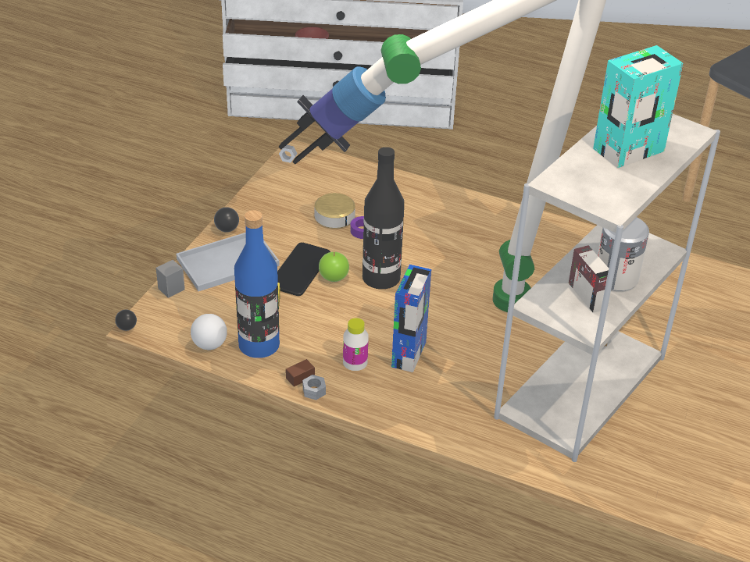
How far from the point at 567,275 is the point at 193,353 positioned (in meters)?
0.704

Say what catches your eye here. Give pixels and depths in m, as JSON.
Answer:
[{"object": "nut", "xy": [314, 391], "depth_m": 2.211}]

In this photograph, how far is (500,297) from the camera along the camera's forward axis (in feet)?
7.873

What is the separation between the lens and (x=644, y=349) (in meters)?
2.325

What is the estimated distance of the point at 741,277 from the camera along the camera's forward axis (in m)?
2.516

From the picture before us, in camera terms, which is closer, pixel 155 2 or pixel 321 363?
pixel 321 363

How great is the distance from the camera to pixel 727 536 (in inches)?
79.41

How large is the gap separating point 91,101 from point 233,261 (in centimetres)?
189.1

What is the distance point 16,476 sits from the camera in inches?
115.82

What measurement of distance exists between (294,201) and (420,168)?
1.322 meters

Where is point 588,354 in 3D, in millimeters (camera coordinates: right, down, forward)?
(395, 136, 2310)

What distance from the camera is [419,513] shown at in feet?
9.489

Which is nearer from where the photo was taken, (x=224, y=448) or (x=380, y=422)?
(x=380, y=422)

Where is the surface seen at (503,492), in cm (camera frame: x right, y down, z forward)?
(30.3, 49.8, 294.7)

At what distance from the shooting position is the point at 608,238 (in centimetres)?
201.7

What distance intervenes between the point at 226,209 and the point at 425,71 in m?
1.622

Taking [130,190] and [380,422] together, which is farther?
[130,190]

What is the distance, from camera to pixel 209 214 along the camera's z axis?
12.236 feet
